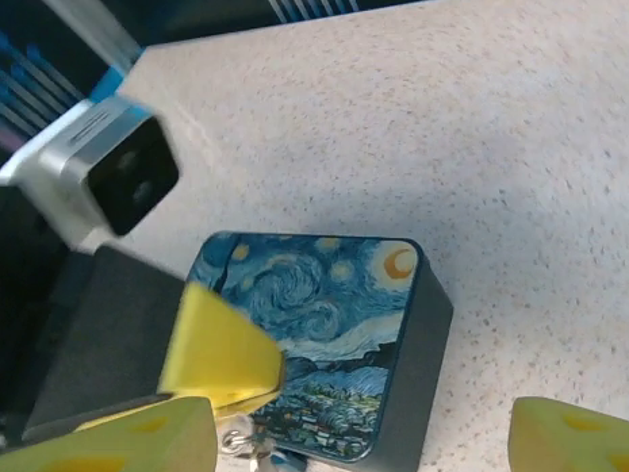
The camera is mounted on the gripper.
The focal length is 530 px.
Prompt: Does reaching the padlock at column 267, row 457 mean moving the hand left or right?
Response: left

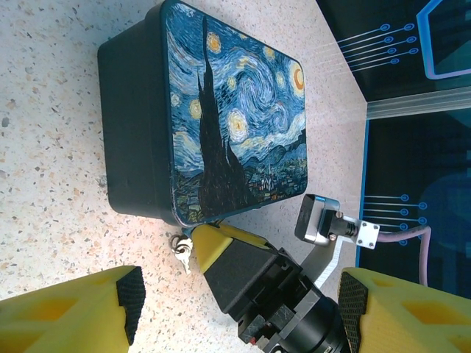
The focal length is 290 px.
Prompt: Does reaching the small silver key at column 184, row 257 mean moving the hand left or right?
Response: left

